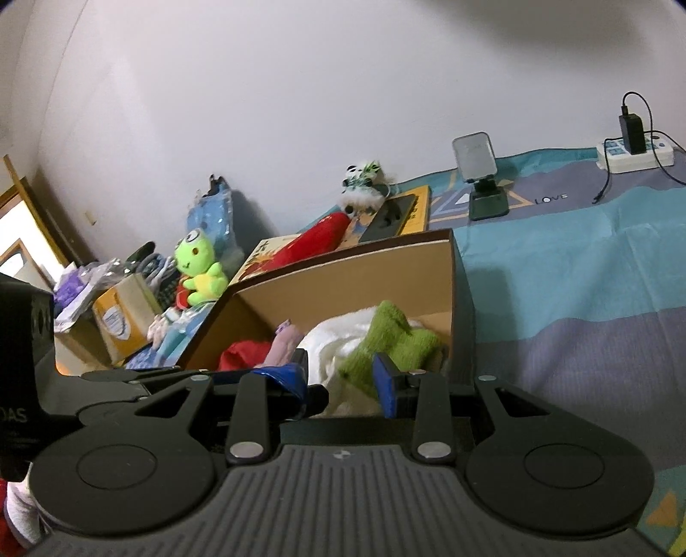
The distance of the white cloth seen at (335, 339) from the open cardboard box seen at (365, 274) is about 13 cm.
The range from the camera to the white cloth seen at (335, 339) is 27 cm.
The red cloth seen at (240, 354) has a depth from the camera of 38 cm.
The distance separating the pink plush seen at (285, 343) and the green frog plush seen at (200, 266) is roughly 46 cm.
The Euclidean distance from the red cloth seen at (240, 354) to point (534, 247) measures 41 cm.
The depth of point (452, 46) is 45 cm.
The distance from the camera to the green cloth seen at (395, 339) is 24 cm.
